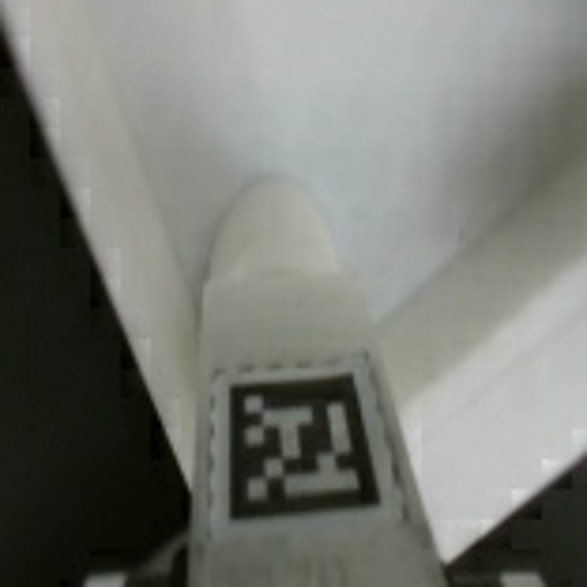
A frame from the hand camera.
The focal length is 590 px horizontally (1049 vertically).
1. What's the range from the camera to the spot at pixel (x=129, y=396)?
15.7 cm
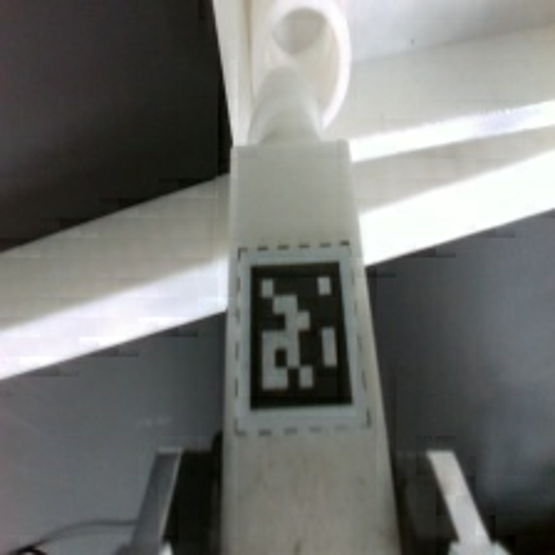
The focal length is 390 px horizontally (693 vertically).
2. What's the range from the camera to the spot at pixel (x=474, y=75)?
15.0 cm
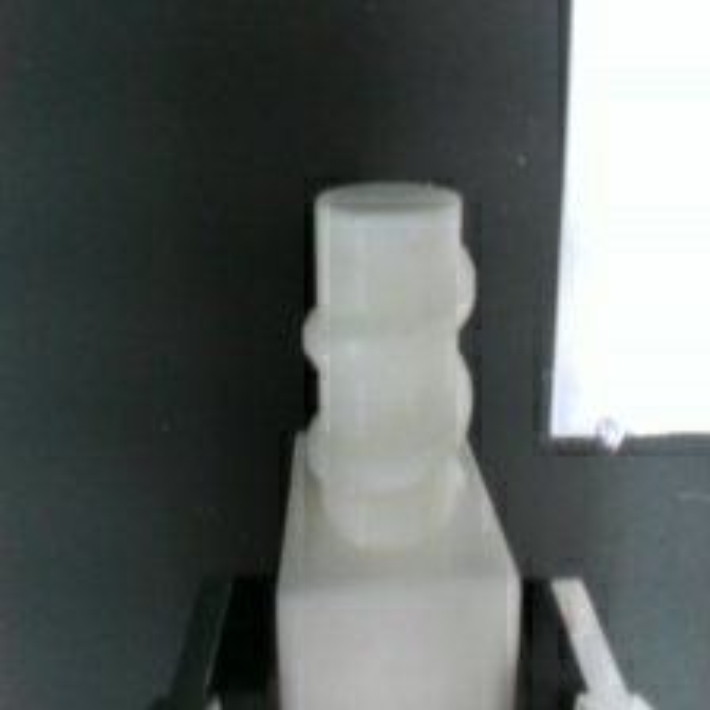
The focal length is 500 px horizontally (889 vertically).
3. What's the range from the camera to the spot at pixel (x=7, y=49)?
8.5 cm
